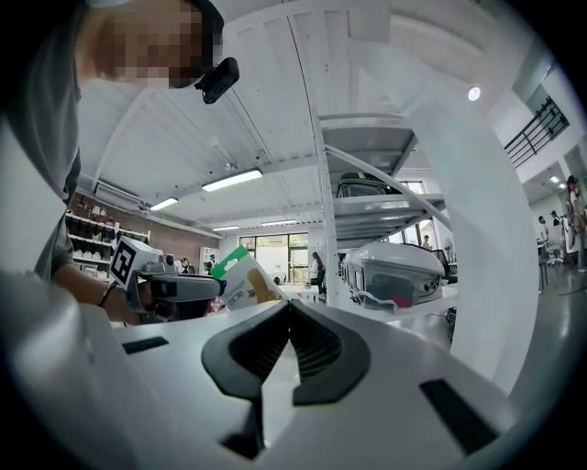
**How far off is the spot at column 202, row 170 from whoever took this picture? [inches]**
87.6 in

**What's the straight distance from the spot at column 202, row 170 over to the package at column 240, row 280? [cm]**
291.3 cm

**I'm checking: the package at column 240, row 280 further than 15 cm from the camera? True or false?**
true

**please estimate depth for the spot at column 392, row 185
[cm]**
44.8 cm

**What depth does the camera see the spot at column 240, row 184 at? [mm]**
2800 mm

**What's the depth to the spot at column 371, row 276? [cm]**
45.0 cm

